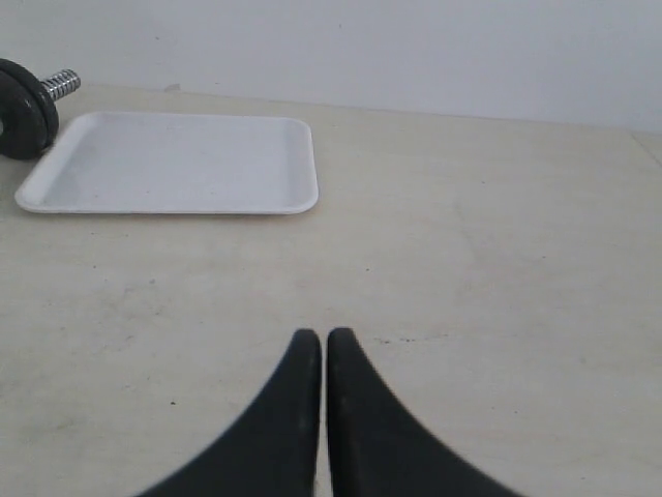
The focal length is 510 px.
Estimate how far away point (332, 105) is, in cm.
67.9
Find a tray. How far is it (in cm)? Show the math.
Location: (171, 162)
Opposite edges: (37, 163), (314, 163)
Size in the image = 314 − 37 = 277 px
Real size ≈ 26.5 cm
Depth = focal length × real size ÷ size in the image = 510 × 26.5 ÷ 277 = 48.8 cm
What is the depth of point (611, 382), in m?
0.332
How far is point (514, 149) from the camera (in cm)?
60.8
